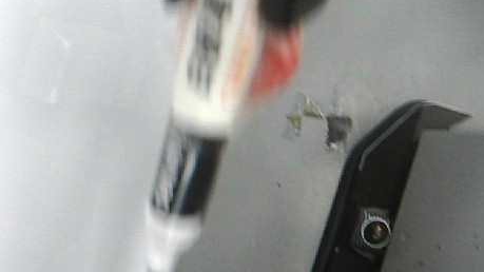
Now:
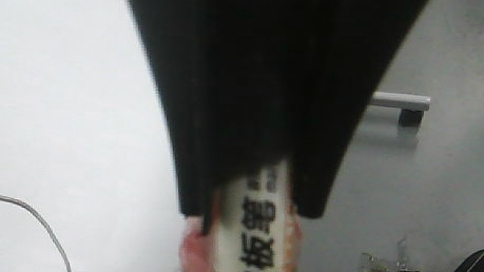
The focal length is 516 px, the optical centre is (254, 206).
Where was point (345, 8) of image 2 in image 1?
moved
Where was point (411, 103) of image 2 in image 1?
out of view
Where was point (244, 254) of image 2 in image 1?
moved
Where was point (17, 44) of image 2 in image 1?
out of view
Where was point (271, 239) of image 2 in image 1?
moved
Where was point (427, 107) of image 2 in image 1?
out of view
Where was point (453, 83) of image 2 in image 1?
out of view
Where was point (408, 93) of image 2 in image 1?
out of view
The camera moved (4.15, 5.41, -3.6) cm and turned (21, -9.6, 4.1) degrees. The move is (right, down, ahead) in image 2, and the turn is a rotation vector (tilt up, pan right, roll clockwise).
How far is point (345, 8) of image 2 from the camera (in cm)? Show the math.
Same point in image 1: it moved, so can't triangulate
Depth by eye ≈ 8.0 cm
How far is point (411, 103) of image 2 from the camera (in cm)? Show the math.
Same point in image 1: out of view, so can't triangulate
Depth by eye ≈ 123.1 cm
